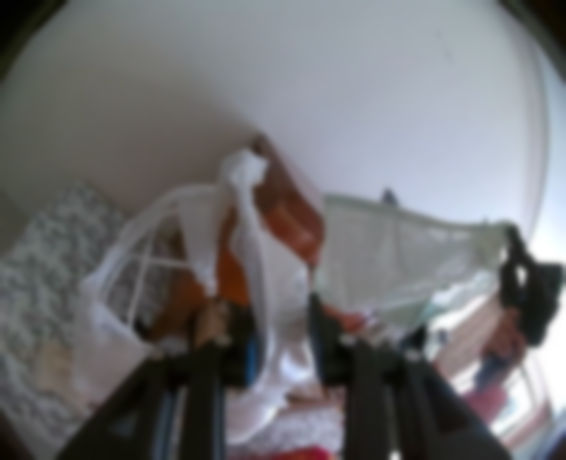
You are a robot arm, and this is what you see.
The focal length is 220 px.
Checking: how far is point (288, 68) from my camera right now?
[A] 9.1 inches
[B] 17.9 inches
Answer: B
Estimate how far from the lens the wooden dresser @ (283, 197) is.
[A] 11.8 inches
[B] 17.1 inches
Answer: A
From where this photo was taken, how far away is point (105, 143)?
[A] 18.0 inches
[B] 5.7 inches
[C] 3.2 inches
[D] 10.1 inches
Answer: A
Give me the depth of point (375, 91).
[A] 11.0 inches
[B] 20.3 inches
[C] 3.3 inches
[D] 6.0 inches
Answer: B
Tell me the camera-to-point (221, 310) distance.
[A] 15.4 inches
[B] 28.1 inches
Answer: A
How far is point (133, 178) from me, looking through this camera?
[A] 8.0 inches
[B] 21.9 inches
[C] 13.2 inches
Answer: B
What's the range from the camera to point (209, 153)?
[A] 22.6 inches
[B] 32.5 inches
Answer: A
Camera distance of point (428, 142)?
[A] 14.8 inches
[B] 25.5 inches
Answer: B
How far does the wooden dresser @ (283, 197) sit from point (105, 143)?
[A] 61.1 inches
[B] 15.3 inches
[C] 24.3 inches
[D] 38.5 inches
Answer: C
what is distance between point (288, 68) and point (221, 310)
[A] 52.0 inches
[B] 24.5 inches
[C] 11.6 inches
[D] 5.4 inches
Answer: B
